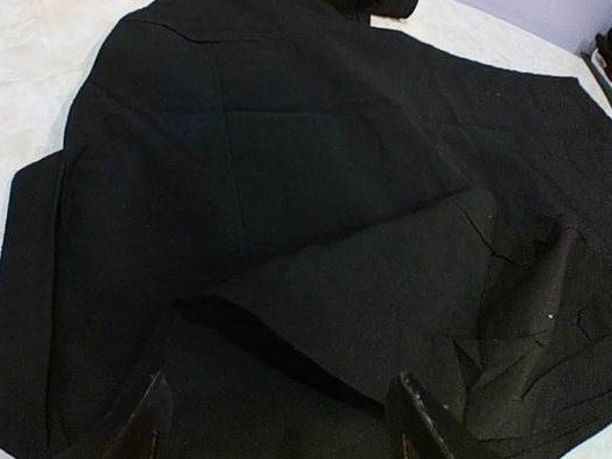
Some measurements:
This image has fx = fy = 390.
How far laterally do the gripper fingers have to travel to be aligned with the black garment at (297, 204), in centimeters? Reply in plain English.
Centering the tool tip on the black garment at (297, 204) calls for a sideways translation of 1.0 cm to the right.
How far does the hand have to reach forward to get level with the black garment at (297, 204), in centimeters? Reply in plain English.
The axial distance from the jaws to the black garment at (297, 204) is 13.8 cm.
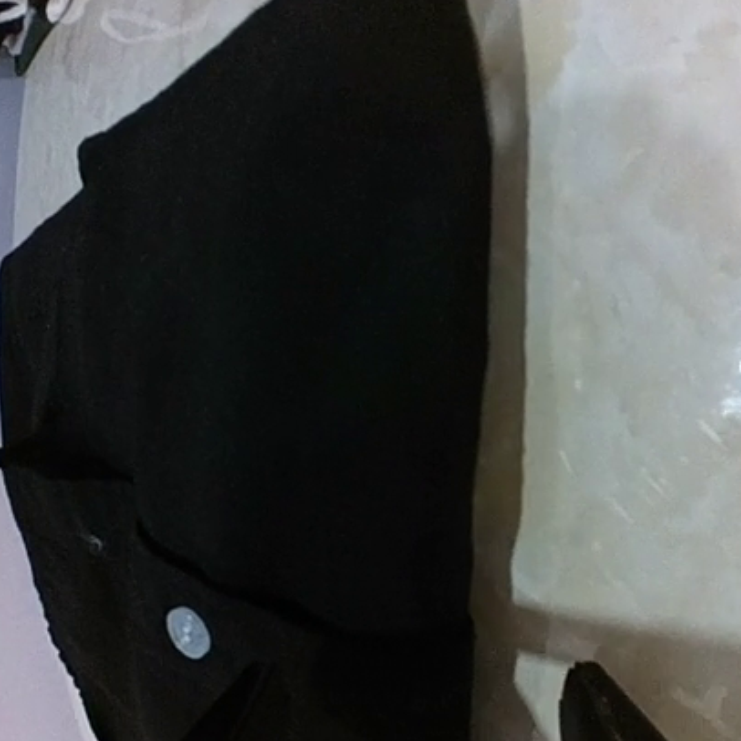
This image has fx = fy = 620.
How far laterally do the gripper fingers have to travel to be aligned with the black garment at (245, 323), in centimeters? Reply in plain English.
Centering the tool tip on the black garment at (245, 323) calls for a sideways translation of 3.1 cm to the left.
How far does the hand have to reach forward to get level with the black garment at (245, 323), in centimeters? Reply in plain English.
The axial distance from the jaws to the black garment at (245, 323) is 3.7 cm.
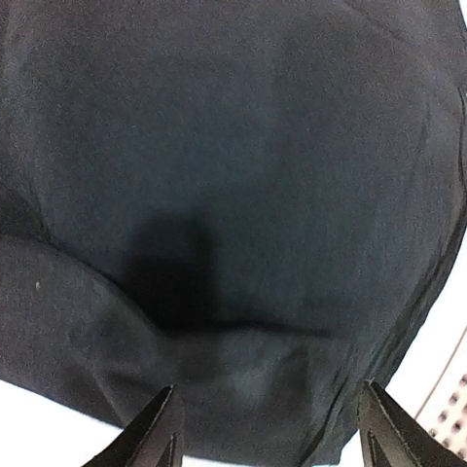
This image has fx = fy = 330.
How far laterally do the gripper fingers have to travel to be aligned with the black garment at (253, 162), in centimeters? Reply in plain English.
Centering the tool tip on the black garment at (253, 162) calls for a sideways translation of 0.7 cm to the left.
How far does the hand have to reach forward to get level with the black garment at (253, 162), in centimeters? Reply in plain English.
The axial distance from the jaws to the black garment at (253, 162) is 9.2 cm.
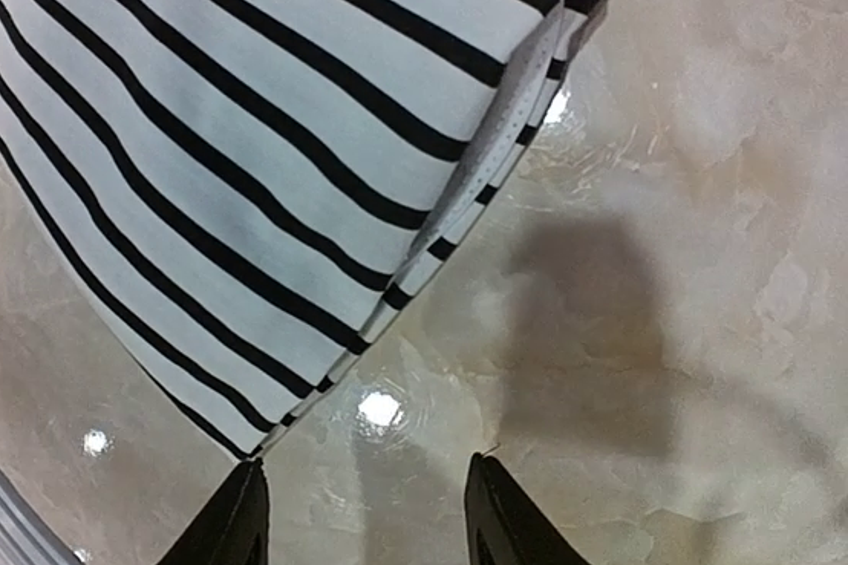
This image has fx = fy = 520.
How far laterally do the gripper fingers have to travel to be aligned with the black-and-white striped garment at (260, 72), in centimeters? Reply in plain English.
Centering the tool tip on the black-and-white striped garment at (260, 72) calls for a sideways translation of 2.6 cm to the left.
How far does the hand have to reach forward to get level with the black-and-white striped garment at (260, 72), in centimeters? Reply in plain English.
The axial distance from the jaws to the black-and-white striped garment at (260, 72) is 6.8 cm.
